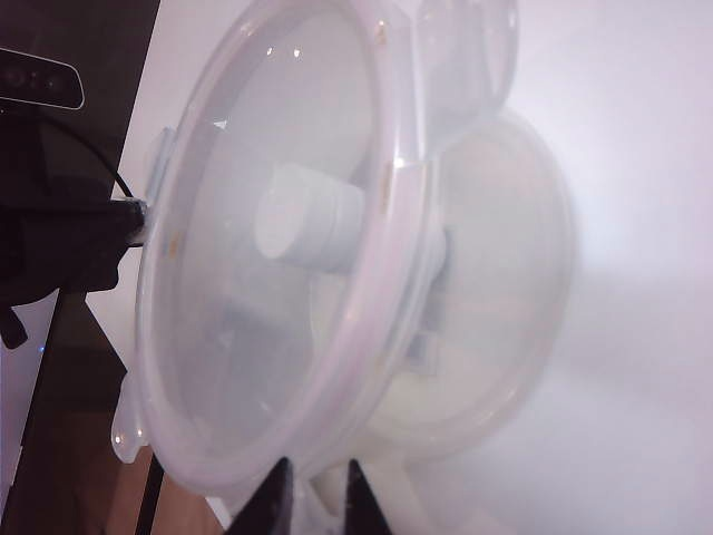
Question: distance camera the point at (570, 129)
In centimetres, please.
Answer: 16.7 centimetres

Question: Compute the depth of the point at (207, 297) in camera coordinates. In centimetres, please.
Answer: 21.5 centimetres

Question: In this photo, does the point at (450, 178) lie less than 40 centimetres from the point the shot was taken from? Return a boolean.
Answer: True

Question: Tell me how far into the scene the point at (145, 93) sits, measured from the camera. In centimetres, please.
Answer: 70.9 centimetres

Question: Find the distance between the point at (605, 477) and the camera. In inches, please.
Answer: 5.5 inches

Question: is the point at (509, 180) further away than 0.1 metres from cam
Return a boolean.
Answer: True

